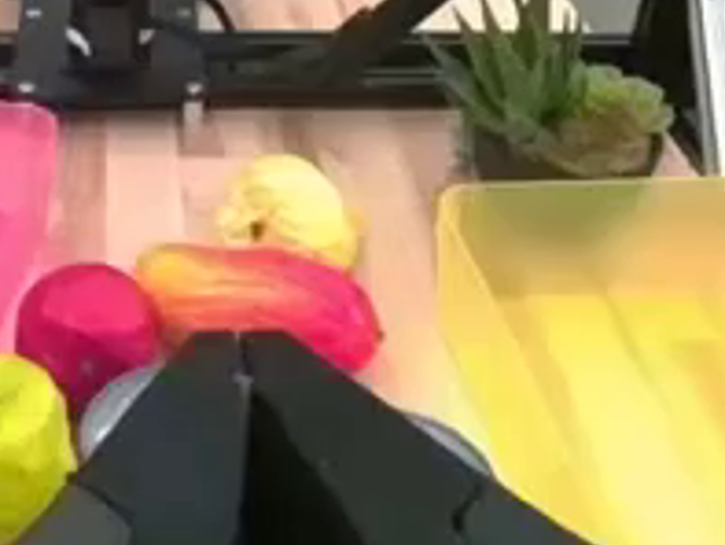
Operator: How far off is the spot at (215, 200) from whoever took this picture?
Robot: 27.1 in.
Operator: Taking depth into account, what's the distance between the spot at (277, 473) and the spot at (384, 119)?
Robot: 27.7 in.
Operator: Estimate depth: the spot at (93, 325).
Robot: 20.4 in.
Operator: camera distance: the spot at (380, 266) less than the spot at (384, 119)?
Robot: Yep.
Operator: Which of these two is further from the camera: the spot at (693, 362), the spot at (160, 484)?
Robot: The spot at (693, 362).
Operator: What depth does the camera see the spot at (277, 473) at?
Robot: 3.4 in.
